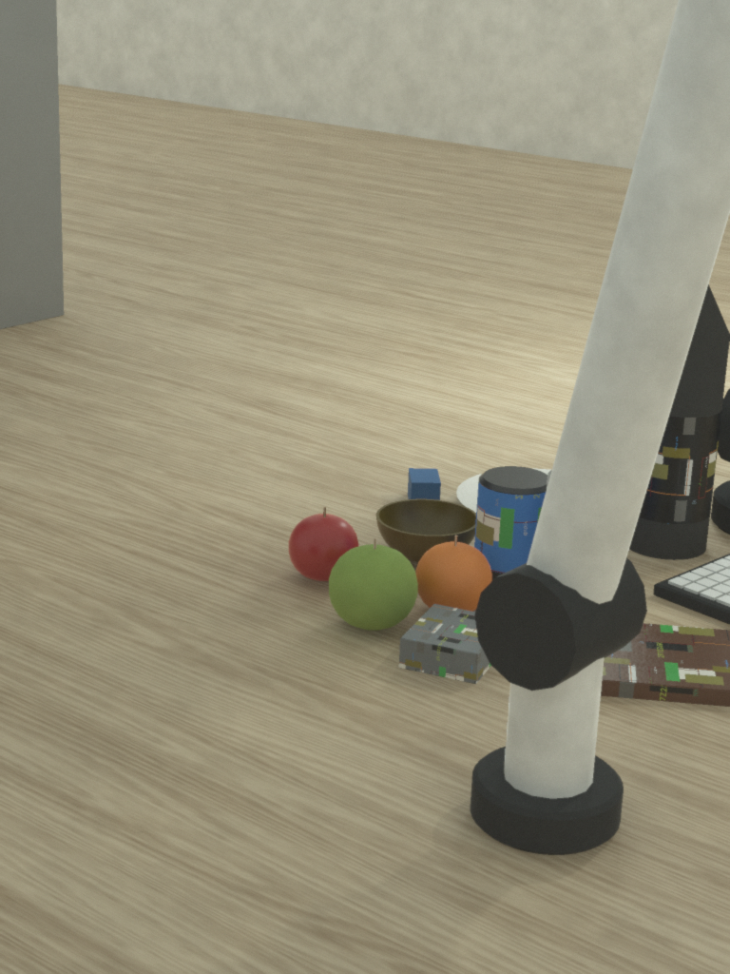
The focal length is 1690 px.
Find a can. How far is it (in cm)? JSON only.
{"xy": [508, 515], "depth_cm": 162.3}
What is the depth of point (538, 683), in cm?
117.3
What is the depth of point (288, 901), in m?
1.144
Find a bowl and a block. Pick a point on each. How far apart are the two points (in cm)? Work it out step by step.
Bowl: pixel (424, 523), depth ≈ 177.7 cm
Block: pixel (424, 484), depth ≈ 185.9 cm
Difference across the image ≈ 4.1 cm
Depth difference = 185.9 - 177.7 = 8.2 cm
Distance = √(difference across the image² + depth difference²) = √(4.1² + 8.2²) = 9.2 cm
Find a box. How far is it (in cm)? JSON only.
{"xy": [445, 645], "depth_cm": 146.8}
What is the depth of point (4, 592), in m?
1.614
